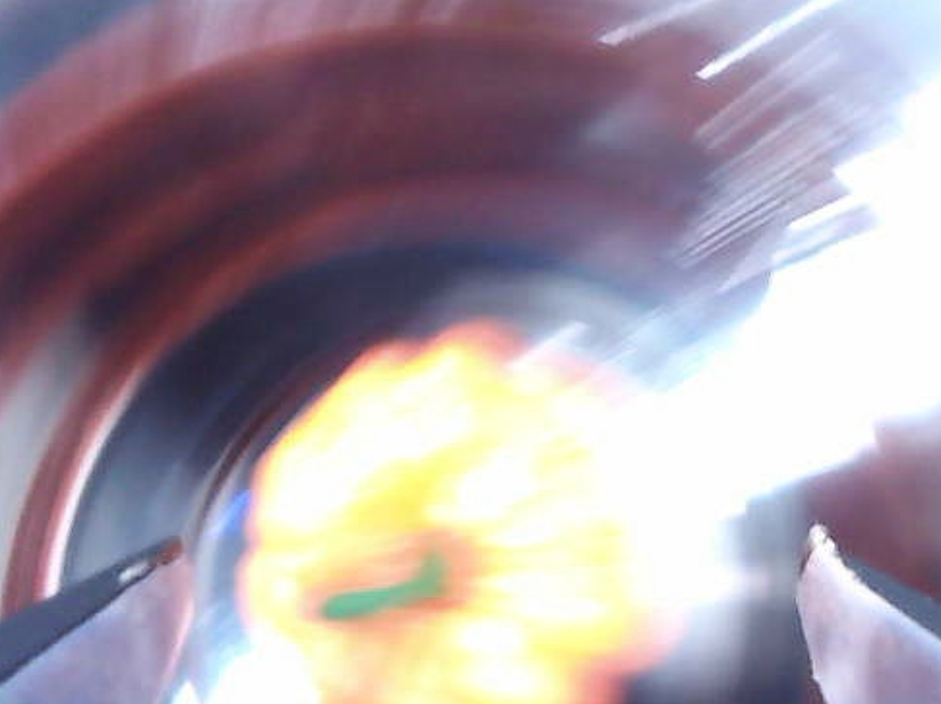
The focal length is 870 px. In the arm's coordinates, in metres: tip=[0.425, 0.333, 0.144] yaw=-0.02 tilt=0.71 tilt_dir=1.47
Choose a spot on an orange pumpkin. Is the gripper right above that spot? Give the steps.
Orange pumpkin: pixel (446, 592)
Where the gripper would land: (489, 575)
Offset right in the picture ≈ -0.007 m
Offset up in the picture ≈ -0.003 m
Picture right, in the arm's axes = (cos(yaw), sin(yaw)) = (cos(-0.02), sin(-0.02)) = (1.000, -0.020)
Picture up, in the arm's axes = (-sin(yaw), cos(yaw)) = (0.020, 1.000)
Move = offset right × picture right + offset up × picture up = -0.007 × (1.000, -0.020) + (-0.003) × (0.020, 1.000) = (-0.007, -0.003) m
New position = tip + move = (0.425, 0.333) + (-0.007, -0.003) = (0.418, 0.330) m
Length of the move = √((-0.007)² + (-0.003)²) = 0.008 m
Lined up (within 0.02 m)? 0.008 < 0.02, so yes
